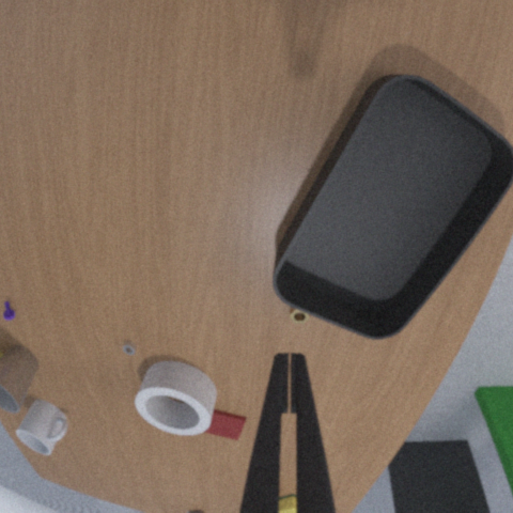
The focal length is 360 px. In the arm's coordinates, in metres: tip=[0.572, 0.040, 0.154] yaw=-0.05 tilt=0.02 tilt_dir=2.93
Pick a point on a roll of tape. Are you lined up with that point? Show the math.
Roll of tape: pixel (181, 387)
Spot straight below the gripper: (296, 199)
Error right in the picture ~ -0.138 m
Error up in the picture ~ -0.227 m
Picture right, in the arm's axes = (cos(yaw), sin(yaw)) = (cos(-0.05), sin(-0.05)) = (0.999, -0.050)
Picture up, in the arm's axes = (-sin(yaw), cos(yaw)) = (0.050, 0.999)
Move = error right * picture right + error up * picture up = -0.138 * (0.999, -0.050) + (-0.227) * (0.050, 0.999) = (-0.149, -0.220) m
Goal = tip + move = (0.572, 0.040) + (-0.149, -0.220) = (0.423, -0.180) m
Length of the move = sqrt((-0.149)**2 + (-0.220)**2) = 0.266 m
Lined up (within 0.02 m)? 0.266 >= 0.02, so no
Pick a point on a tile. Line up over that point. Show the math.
Tile: pixel (226, 424)
Spot straight below the gripper: (296, 199)
Error right in the picture ~ -0.100 m
Error up in the picture ~ -0.348 m
Picture right, in the arm's axes = (cos(yaw), sin(yaw)) = (cos(-0.05), sin(-0.05)) = (0.999, -0.050)
Picture up, in the arm's axes = (-sin(yaw), cos(yaw)) = (0.050, 0.999)
Move = error right * picture right + error up * picture up = -0.100 * (0.999, -0.050) + (-0.348) * (0.050, 0.999) = (-0.117, -0.343) m
Goal = tip + move = (0.572, 0.040) + (-0.117, -0.343) = (0.455, -0.303) m
Length of the move = sqrt((-0.117)**2 + (-0.343)**2) = 0.362 m
Lined up before moving (within 0.02 m)? 0.362 >= 0.02, so no
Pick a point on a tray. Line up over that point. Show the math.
Tray: pixel (392, 207)
Spot straight below the gripper: (296, 199)
Error right in the picture ~ 0.093 m
Error up in the picture ~ -0.003 m
Picture right, in the arm's axes = (cos(yaw), sin(yaw)) = (cos(-0.05), sin(-0.05)) = (0.999, -0.050)
Picture up, in the arm's axes = (-sin(yaw), cos(yaw)) = (0.050, 0.999)
Move = error right * picture right + error up * picture up = 0.093 * (0.999, -0.050) + (-0.003) * (0.050, 0.999) = (0.093, -0.008) m
Goal = tip + move = (0.572, 0.040) + (0.093, -0.008) = (0.665, 0.032) m
Length of the move = sqrt(0.093**2 + (-0.008)**2) = 0.093 m
Lined up before moving (within 0.02 m)? 0.093 >= 0.02, so no
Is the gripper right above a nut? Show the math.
Nut: pixel (298, 317)
Spot straight below the gripper: (296, 199)
Error right in the picture ~ 0.005 m
Error up in the picture ~ -0.136 m
Picture right, in the arm's axes = (cos(yaw), sin(yaw)) = (cos(-0.05), sin(-0.05)) = (0.999, -0.050)
Picture up, in the arm's axes = (-sin(yaw), cos(yaw)) = (0.050, 0.999)
Move = error right * picture right + error up * picture up = 0.005 * (0.999, -0.050) + (-0.136) * (0.050, 0.999) = (-0.002, -0.136) m
Goal = tip + move = (0.572, 0.040) + (-0.002, -0.136) = (0.570, -0.096) m
Length of the move = sqrt((-0.002)**2 + (-0.136)**2) = 0.136 m
Lined up (within 0.02 m)? 0.136 >= 0.02, so no
